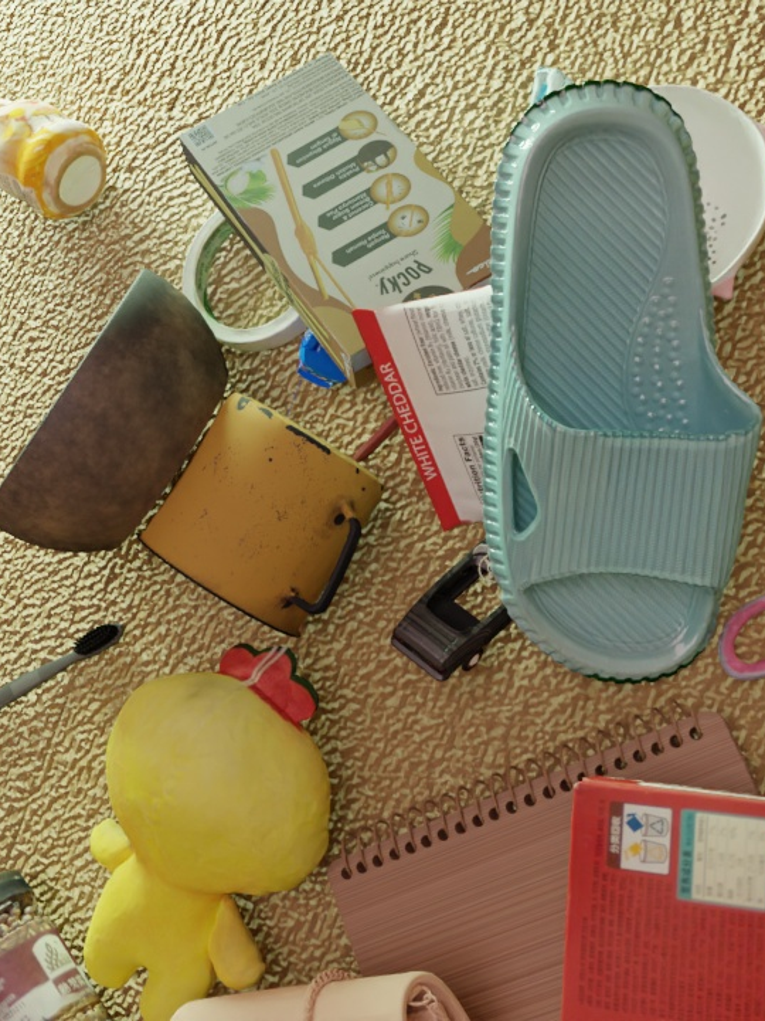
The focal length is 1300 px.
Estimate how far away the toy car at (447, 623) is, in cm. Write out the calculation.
Edge pixels: (486, 547), (396, 649)
Real size ≈ 6.7 cm
Size in the image = sqrt((486 - 396)^2 + (649 - 547)^2) = 136 px
Depth = focal length * real size / size in the image = 1300 * 6.7 / 136 = 64.0 cm
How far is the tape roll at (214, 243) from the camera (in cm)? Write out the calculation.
Edge pixels: (196, 232), (283, 345)
Real size ≈ 8.3 cm
Size in the image = sqrt((283 - 196)^2 + (345 - 232)^2) = 143 px
Depth = focal length * real size / size in the image = 1300 * 8.3 / 143 = 75.5 cm
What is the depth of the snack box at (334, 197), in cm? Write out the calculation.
Edge pixels: (187, 129), (366, 366)
Real size ≈ 16.2 cm
Size in the image = sqrt((366 - 187)^2 + (366 - 129)^2) = 297 px
Depth = focal length * real size / size in the image = 1300 * 16.2 / 297 = 70.9 cm
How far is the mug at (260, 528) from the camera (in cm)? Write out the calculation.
Edge pixels: (183, 470), (346, 572)
Real size ≈ 9.9 cm
Size in the image = sqrt((346 - 183)^2 + (572 - 470)^2) = 192 px
Depth = focal length * real size / size in the image = 1300 * 9.9 / 192 = 67.0 cm
